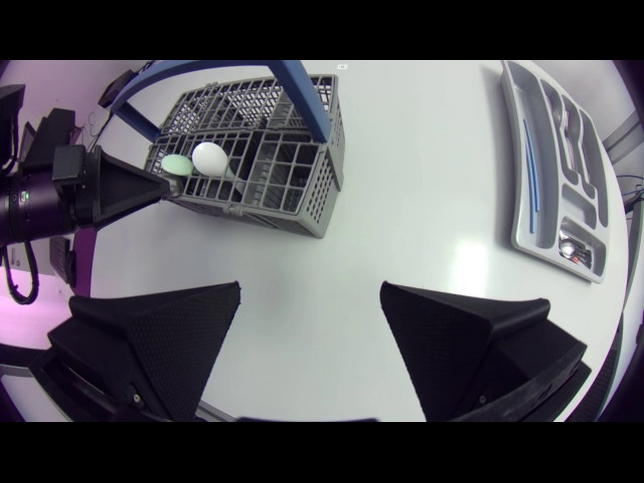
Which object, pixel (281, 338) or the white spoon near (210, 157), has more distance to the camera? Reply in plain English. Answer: pixel (281, 338)
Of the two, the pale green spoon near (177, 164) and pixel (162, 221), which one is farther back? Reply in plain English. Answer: Pixel (162, 221) sits farther back.
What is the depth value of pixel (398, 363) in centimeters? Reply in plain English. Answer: Somewhere near 22.9 centimetres.
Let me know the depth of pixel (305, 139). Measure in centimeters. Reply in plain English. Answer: Maybe 17.7 centimetres.
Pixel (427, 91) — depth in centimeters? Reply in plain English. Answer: 28.7 centimetres, roughly.
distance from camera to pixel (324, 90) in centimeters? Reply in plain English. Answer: Pixel (324, 90) sits about 18.5 centimetres away.
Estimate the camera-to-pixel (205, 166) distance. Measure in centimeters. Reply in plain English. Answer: Close to 17.2 centimetres.
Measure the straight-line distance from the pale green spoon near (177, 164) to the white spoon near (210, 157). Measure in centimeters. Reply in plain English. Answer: That's roughly 4.6 centimetres.
